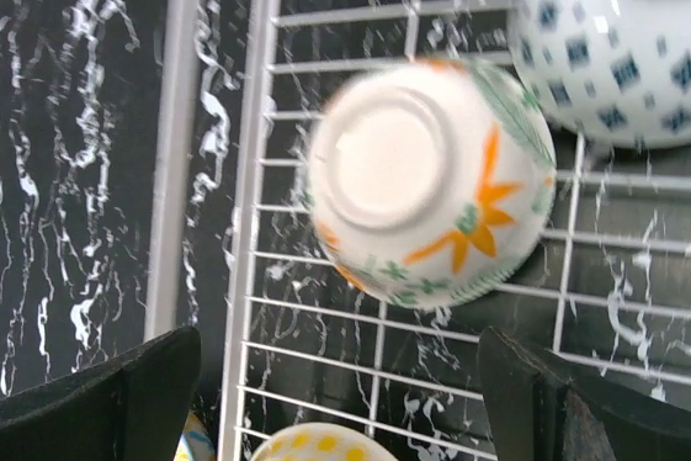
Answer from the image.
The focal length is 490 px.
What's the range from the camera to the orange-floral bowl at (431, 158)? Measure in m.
It's roughly 0.180 metres from the lens.
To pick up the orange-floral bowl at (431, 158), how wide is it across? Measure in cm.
roughly 10.7 centimetres
